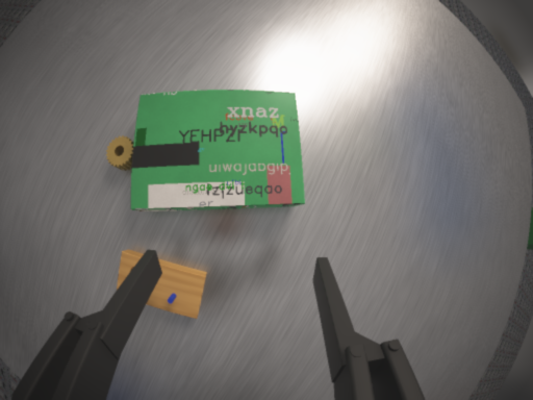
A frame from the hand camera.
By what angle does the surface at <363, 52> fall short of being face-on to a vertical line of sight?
around 0 deg
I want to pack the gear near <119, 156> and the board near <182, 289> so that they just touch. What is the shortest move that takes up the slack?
around 62 mm
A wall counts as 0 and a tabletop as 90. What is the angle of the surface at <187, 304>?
around 90 deg
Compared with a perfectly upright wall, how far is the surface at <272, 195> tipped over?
around 90 deg
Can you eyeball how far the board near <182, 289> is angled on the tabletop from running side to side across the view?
around 13 deg
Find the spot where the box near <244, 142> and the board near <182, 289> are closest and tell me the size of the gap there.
around 32 mm
